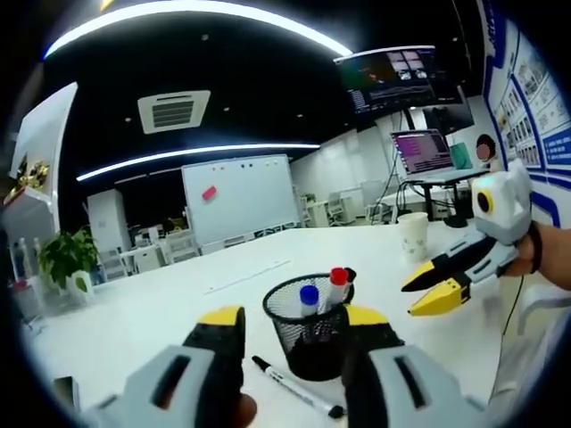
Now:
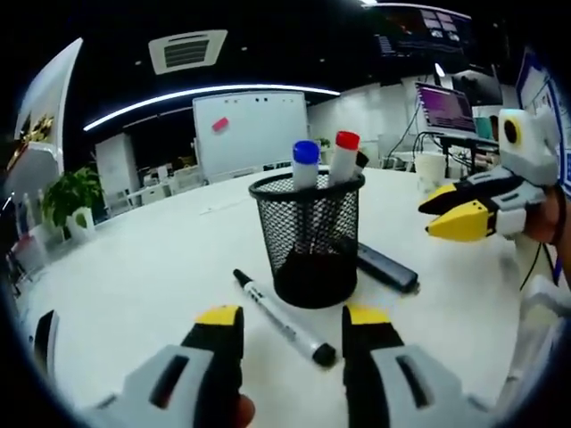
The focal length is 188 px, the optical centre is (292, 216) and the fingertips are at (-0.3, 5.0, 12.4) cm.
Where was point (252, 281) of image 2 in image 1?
[271, 366]
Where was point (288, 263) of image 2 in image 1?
[297, 347]
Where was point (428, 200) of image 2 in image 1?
[410, 280]
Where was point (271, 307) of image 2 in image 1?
[291, 385]
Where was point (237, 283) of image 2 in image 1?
[258, 368]
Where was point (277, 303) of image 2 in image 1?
[295, 381]
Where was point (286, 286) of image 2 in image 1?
[298, 365]
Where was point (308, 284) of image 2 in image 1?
[316, 366]
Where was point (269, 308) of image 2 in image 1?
[290, 386]
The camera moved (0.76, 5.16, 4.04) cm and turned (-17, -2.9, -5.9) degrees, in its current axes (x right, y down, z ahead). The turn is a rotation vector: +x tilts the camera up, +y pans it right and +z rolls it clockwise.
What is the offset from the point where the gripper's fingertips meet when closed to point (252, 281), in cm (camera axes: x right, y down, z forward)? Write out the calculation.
Match in image 1: (271, 366)
Lens distortion: too large to triangulate
Depth: about 16.5 cm
Right of the camera: about -3.7 cm
Down from the camera: about 6.0 cm
From the fingertips = (right, down, depth) - fingertips = (-3.7, 6.0, 16.5) - (-0.3, 5.0, 12.4) = (-3.4, 1.0, 4.1) cm
Between the fingers? no
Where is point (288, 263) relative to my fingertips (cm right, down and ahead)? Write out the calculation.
Match in image 1: (297, 347)
Lens distortion: too large to triangulate
Depth: about 13.1 cm
Right of the camera = (x - centre x) * depth / focal length = (288 - 292) * 13.1 / 188 = -0.3 cm
Down from the camera = (y - centre y) * depth / focal length = (263 - 216) * 13.1 / 188 = 3.3 cm
From the fingertips = (right, down, depth) - fingertips = (-0.3, 3.3, 13.1) - (-0.3, 5.0, 12.4) = (0.0, -1.7, 0.7) cm
Between the fingers? maybe
